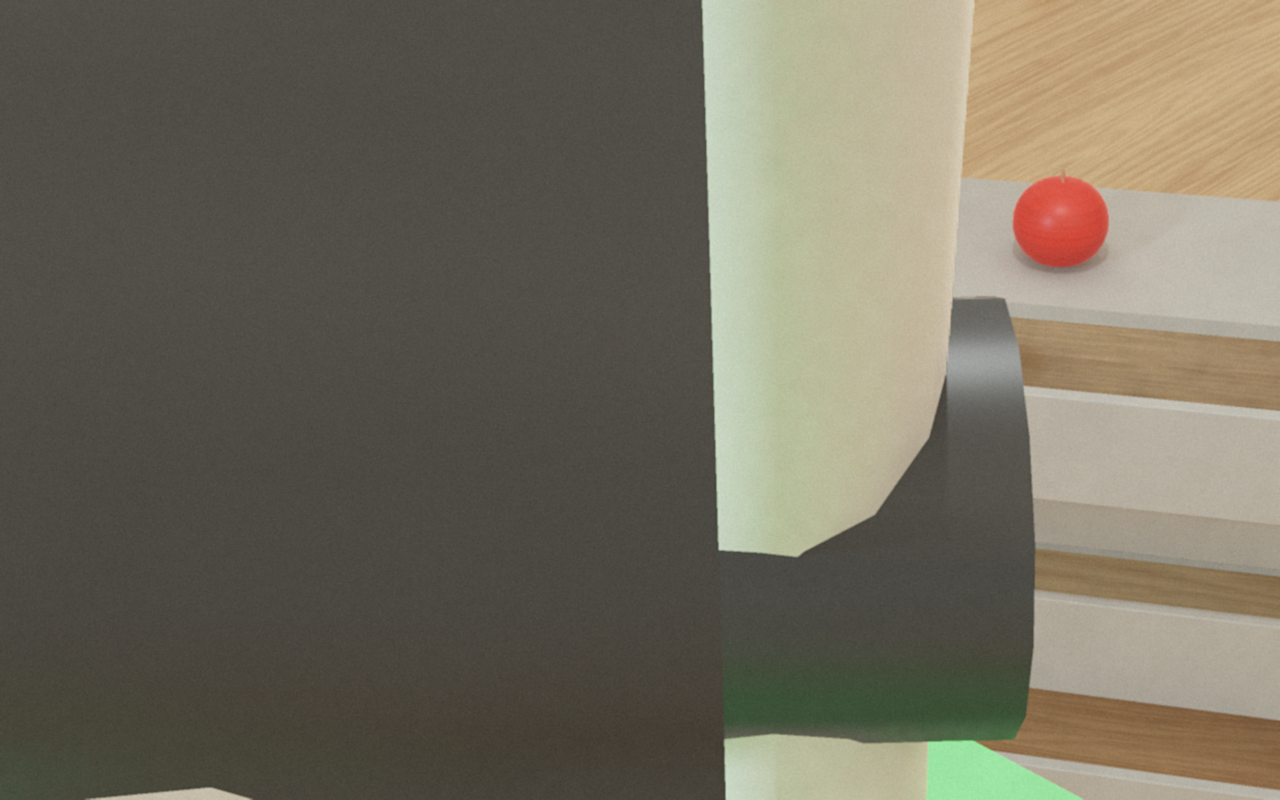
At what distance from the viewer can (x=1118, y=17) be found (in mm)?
3601

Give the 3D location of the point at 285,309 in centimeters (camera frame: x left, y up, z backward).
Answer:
(2.2, 0.6, -14.1)

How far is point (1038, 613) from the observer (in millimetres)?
1745

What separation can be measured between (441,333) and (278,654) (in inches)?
0.91

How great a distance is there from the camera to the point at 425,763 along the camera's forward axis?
0.486 feet

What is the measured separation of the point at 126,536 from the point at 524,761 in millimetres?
29

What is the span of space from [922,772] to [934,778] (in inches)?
8.51

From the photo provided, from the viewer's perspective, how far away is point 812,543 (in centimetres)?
37.1

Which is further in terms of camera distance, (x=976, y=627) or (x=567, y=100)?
(x=976, y=627)

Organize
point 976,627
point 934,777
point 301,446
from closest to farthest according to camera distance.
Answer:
point 301,446, point 976,627, point 934,777

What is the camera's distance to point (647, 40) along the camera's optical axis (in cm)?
14.6

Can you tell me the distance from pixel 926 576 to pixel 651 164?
240 millimetres

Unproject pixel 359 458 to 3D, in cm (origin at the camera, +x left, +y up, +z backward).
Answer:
(1.7, -0.4, -13.9)

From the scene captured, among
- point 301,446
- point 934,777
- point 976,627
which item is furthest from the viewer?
point 934,777

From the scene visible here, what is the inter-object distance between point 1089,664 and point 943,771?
1147 millimetres

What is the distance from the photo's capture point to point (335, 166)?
0.142 metres

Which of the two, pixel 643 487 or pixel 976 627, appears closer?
pixel 643 487

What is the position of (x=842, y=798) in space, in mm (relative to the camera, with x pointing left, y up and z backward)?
(-37, -72, -409)

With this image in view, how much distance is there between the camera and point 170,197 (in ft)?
0.466

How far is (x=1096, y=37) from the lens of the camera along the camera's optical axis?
353.2 cm

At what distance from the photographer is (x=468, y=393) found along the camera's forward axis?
13.9cm
